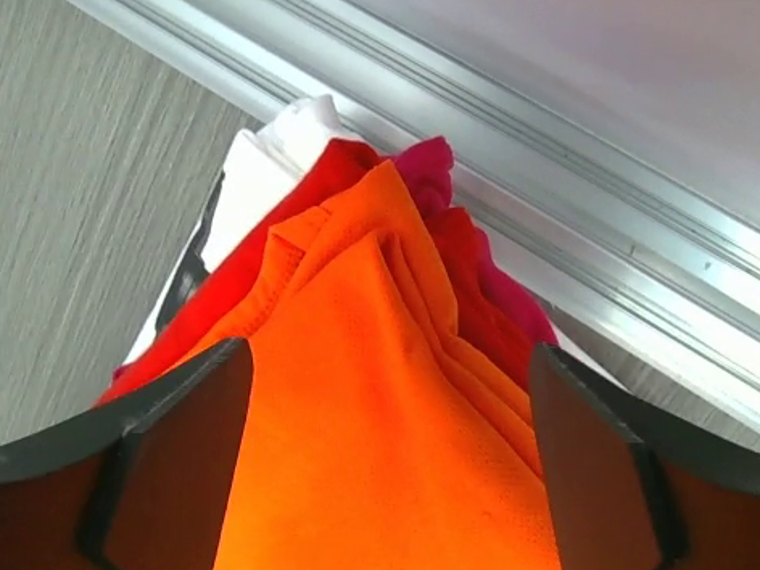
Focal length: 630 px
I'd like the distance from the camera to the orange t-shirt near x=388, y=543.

20.3 centimeters

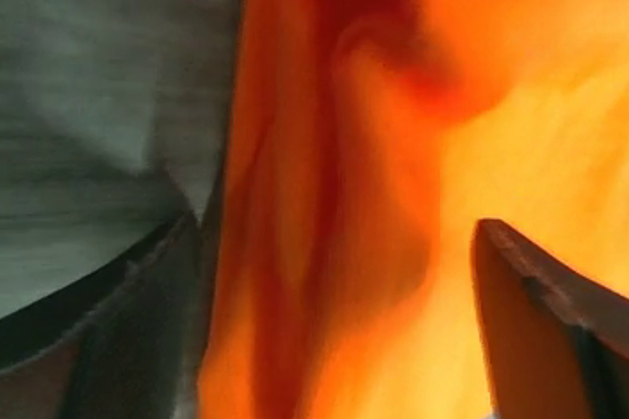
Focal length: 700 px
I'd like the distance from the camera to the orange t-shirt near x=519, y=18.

15.1 centimeters

